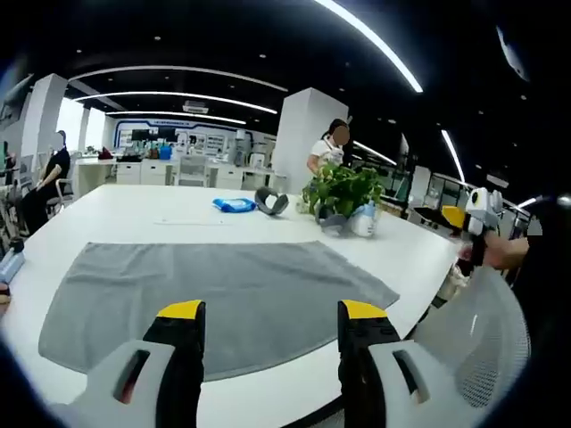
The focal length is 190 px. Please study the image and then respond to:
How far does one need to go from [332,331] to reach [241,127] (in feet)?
20.666

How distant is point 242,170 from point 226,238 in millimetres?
2589

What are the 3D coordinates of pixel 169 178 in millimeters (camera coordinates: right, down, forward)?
(-1651, -578, 2491)

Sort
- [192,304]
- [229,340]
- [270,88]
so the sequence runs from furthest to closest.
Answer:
[270,88] > [229,340] > [192,304]

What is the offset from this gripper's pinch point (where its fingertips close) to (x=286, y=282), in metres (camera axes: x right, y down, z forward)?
(0.020, 0.086, 0.253)

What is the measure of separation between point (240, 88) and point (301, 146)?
238.1 cm

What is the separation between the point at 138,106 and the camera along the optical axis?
4.024m

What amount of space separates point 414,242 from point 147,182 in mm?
3044

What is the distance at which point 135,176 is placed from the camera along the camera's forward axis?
207.9cm

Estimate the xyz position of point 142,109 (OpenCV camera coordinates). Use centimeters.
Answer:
(-437.9, -346.0, 412.0)

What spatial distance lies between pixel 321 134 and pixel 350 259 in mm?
3465

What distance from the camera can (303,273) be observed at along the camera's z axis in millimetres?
424

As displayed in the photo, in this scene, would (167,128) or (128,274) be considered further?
(167,128)

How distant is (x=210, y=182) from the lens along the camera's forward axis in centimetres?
278.3

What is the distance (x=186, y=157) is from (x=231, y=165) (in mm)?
820

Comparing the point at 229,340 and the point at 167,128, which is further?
the point at 167,128

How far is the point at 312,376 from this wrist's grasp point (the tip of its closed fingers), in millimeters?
168

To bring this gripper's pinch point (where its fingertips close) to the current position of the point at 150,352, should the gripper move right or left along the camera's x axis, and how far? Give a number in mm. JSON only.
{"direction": "left", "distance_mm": 48}

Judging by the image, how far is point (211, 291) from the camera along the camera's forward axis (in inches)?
11.88

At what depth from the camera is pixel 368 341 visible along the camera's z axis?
0.064 m

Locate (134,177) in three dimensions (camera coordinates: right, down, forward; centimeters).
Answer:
(-206.3, -55.7, 207.6)

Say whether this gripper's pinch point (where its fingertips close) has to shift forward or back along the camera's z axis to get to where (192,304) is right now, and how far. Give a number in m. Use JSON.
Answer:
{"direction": "back", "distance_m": 0.030}

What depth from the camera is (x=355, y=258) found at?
1.814 feet

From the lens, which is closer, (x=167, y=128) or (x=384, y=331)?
(x=384, y=331)

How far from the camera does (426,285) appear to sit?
1.376 ft

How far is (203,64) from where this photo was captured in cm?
263.5

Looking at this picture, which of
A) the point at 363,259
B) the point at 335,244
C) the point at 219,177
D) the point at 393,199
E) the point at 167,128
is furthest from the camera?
the point at 167,128
